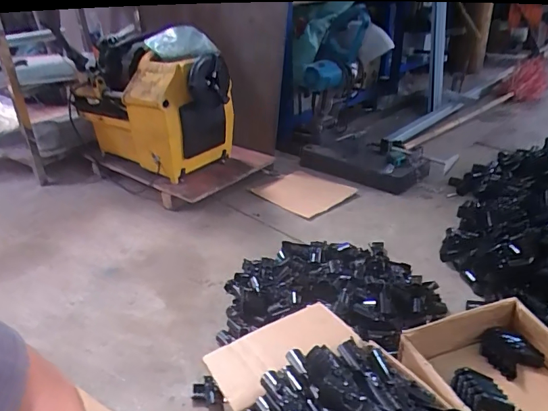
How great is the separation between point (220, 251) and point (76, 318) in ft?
1.394

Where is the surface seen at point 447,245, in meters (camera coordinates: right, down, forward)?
(0.481, 0.109, 1.240)

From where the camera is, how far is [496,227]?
123.3 centimetres

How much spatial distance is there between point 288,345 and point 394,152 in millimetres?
1023

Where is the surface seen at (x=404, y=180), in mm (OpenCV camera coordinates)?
(469, -91, 1611)

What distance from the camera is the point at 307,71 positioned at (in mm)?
1634

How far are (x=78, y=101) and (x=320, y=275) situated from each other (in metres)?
1.105

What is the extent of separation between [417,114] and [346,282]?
1532 millimetres

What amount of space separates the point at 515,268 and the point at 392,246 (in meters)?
0.327

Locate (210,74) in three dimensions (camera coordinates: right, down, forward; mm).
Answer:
(-193, -399, 1362)

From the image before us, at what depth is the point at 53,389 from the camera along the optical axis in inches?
12.96

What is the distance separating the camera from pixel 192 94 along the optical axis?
4.519 feet

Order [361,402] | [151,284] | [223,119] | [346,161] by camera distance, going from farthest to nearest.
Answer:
[346,161], [223,119], [151,284], [361,402]

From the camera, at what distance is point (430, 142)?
2013mm

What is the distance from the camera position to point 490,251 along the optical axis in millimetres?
1145

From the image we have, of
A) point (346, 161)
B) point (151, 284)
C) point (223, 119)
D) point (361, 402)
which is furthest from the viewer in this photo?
point (346, 161)

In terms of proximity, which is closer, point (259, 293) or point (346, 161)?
point (259, 293)

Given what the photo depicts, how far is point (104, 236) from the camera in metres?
1.380

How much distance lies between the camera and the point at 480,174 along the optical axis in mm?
1589

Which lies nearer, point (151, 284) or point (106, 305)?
point (106, 305)

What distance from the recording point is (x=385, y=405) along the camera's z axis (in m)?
0.624

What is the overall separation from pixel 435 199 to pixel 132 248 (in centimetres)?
101.9

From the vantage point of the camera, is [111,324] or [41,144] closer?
[111,324]
